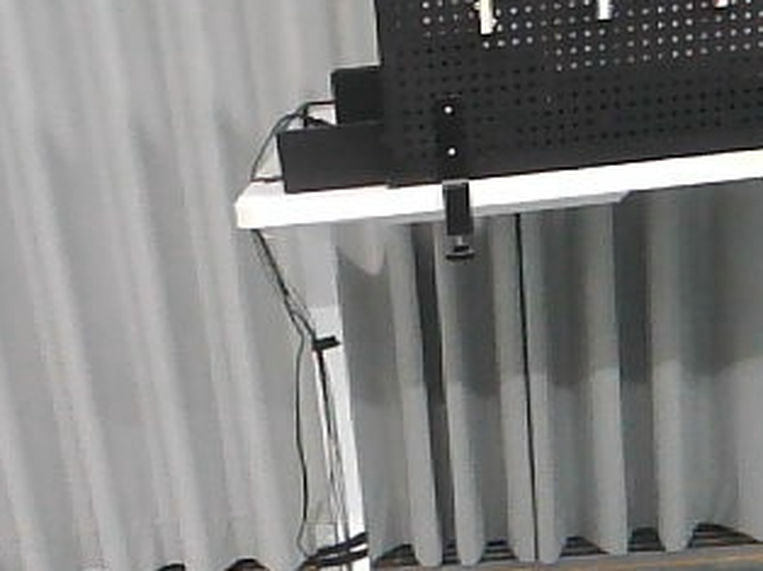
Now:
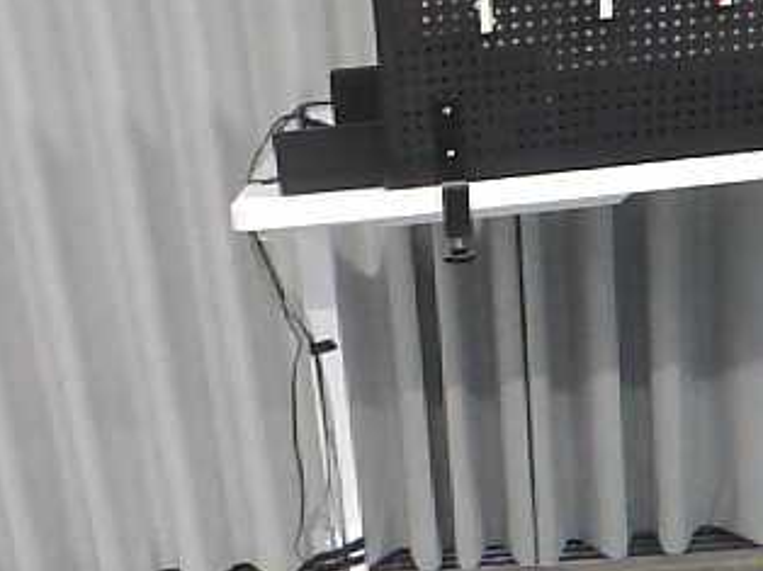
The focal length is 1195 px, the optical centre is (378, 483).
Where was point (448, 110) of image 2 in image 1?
[449, 109]
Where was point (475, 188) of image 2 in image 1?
[475, 186]
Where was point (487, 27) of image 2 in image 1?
[487, 28]
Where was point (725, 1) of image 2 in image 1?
[722, 2]
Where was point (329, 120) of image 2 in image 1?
[331, 119]
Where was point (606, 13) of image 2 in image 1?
[604, 14]
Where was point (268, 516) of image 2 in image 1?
[271, 511]
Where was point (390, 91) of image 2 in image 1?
[391, 90]
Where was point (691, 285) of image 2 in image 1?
[690, 283]
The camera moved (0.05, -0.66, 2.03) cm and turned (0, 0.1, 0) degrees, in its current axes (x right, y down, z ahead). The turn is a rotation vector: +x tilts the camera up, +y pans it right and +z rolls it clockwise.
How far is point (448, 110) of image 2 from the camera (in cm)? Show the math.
In image 1: (449, 109)
Lens distortion: small
With the camera's turn undone = (449, 109) rotated by (0, -0.1, 0) degrees = (447, 109)
Shift in x = 447 - 448 = -1 px, too small to triangulate
Depth: about 131.4 cm
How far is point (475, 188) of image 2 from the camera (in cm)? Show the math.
In image 1: (475, 186)
Lens distortion: small
With the camera's turn undone = (475, 186) rotated by (0, -0.1, 0) degrees = (473, 186)
Shift in x = 473 - 475 = -2 px, too small to triangulate
Depth: about 132.6 cm
